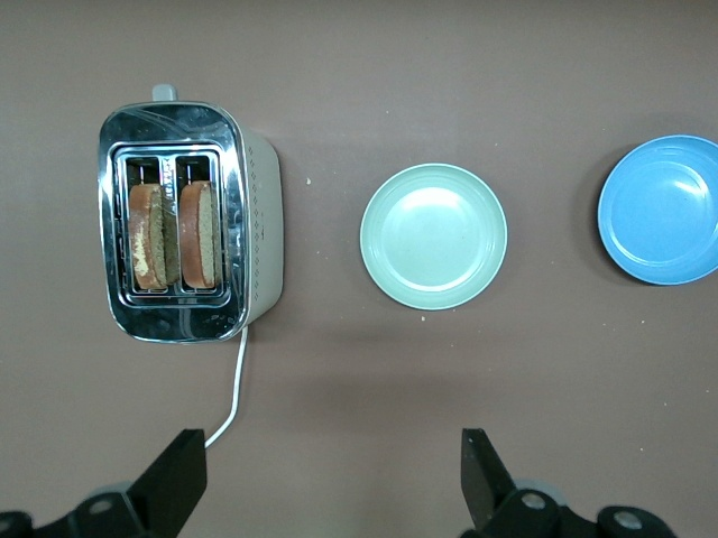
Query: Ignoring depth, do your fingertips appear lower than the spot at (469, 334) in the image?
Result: Yes.
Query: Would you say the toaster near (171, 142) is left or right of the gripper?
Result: Left.
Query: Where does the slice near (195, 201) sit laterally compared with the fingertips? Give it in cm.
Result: 14.6 cm left.
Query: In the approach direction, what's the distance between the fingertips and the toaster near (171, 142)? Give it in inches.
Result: About 11.0 in.
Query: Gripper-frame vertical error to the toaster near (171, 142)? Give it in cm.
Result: 16.9 cm up.
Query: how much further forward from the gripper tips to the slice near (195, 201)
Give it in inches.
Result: About 9.8 in.
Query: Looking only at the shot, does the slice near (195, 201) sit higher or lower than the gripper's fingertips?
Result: Higher.
